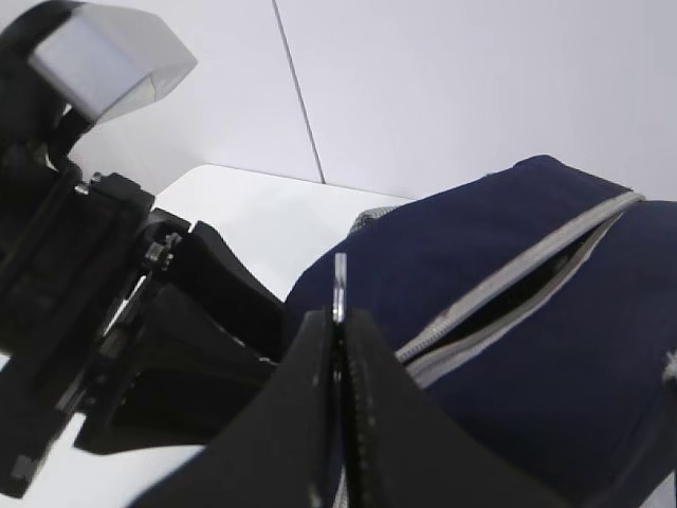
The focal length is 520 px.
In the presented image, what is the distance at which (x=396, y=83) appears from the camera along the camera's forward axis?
0.575m

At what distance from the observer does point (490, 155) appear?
0.569 meters

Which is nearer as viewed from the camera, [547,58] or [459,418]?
[459,418]

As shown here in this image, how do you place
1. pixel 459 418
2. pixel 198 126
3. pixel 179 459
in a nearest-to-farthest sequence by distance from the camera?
pixel 459 418, pixel 179 459, pixel 198 126

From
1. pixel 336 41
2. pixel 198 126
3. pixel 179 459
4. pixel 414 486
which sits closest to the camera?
pixel 414 486

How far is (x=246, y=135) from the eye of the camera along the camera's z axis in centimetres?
74.6

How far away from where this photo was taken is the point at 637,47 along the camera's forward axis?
432mm

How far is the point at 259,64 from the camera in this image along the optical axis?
2.134ft

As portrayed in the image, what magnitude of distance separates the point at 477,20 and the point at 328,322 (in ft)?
1.493

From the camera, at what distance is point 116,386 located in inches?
6.54

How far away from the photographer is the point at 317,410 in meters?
0.078

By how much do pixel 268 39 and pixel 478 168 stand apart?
29.1cm

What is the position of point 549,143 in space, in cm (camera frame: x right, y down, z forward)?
(20.9, -9.2, 52.4)

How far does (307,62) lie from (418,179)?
0.194 m

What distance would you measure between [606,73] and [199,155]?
0.587 metres

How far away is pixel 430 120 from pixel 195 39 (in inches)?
12.77

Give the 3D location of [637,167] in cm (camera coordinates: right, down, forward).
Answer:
(27.9, -6.3, 49.2)

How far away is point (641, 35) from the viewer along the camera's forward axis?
0.424 m

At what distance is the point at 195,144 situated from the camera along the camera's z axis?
811 mm

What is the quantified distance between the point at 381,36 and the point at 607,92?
227 millimetres

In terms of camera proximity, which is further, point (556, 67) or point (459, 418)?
point (556, 67)

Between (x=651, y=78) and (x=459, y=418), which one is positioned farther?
(x=651, y=78)

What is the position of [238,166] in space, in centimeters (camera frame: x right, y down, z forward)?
(-15.7, -10.4, 79.7)
